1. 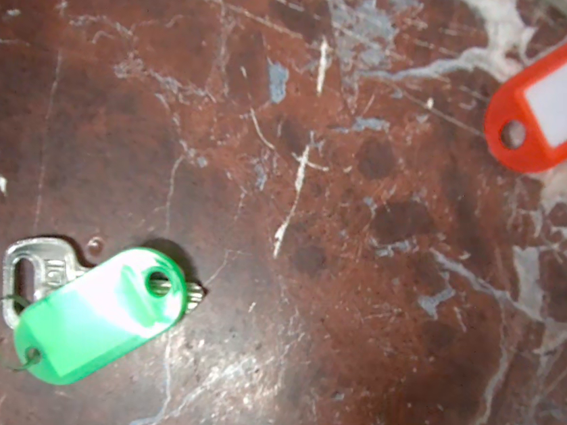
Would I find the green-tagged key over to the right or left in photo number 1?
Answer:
Left
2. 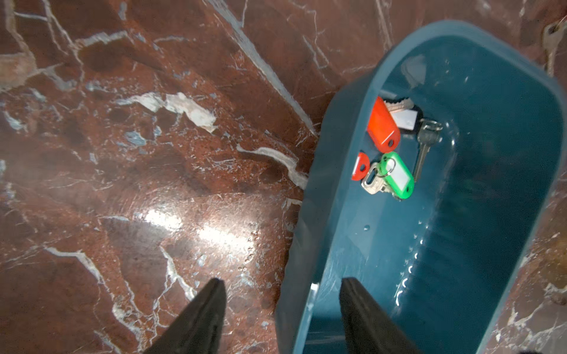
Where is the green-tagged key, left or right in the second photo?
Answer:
Right
